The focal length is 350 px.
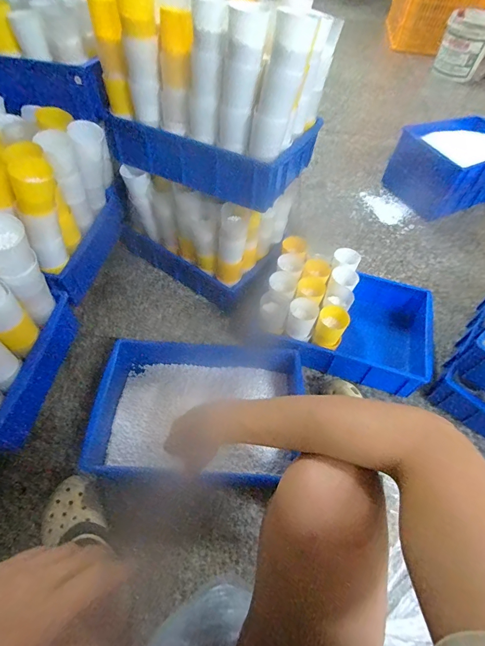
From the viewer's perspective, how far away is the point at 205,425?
0.37 meters

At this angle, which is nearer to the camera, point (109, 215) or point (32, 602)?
point (32, 602)

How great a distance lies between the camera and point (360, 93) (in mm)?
1818

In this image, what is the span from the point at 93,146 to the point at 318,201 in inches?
31.49

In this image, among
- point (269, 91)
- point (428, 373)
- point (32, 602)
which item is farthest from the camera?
point (428, 373)

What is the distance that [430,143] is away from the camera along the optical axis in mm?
1151

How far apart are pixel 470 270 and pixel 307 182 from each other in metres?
0.64

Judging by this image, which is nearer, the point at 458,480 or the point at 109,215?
the point at 458,480

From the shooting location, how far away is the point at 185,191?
76.6cm

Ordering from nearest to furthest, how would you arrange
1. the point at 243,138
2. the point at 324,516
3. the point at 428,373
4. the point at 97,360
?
the point at 324,516 → the point at 243,138 → the point at 428,373 → the point at 97,360

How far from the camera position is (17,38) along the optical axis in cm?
65.7

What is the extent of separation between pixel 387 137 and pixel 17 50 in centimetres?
141.4

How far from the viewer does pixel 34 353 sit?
0.58 meters

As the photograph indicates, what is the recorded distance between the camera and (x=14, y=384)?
1.792 feet

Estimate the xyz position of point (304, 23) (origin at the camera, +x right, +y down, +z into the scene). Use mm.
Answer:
(90, -436, 501)

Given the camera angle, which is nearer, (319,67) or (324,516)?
(324,516)

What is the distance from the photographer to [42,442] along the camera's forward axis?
0.72 metres

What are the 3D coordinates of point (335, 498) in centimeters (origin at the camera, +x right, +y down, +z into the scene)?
(7.5, 14.2, 28.0)

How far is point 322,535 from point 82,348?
28.44 inches

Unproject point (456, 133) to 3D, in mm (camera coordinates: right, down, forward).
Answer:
(719, -638, 1161)

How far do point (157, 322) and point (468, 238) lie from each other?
1.05 meters

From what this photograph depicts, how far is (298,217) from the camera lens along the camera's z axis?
114.7 cm

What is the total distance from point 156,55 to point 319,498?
745mm
